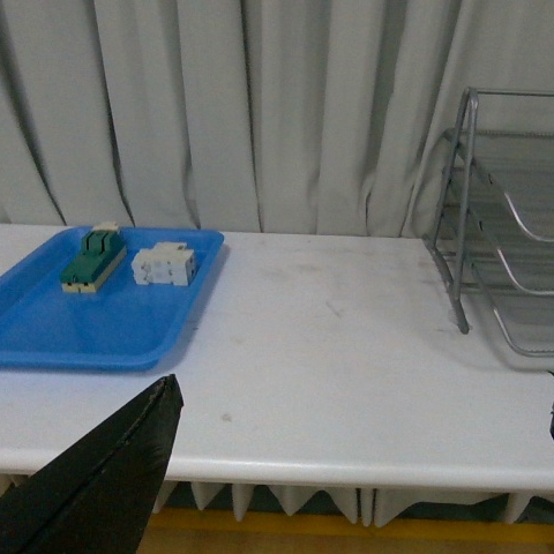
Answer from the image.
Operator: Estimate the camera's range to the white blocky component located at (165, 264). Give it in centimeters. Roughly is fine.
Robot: 63
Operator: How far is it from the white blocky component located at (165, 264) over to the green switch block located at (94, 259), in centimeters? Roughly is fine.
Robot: 10
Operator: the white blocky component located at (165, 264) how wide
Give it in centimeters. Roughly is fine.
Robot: 8
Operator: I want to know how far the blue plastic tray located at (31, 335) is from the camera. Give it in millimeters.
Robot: 538
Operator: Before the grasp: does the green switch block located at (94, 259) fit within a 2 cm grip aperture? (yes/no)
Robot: No.
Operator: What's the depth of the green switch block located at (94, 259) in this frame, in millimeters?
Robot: 638
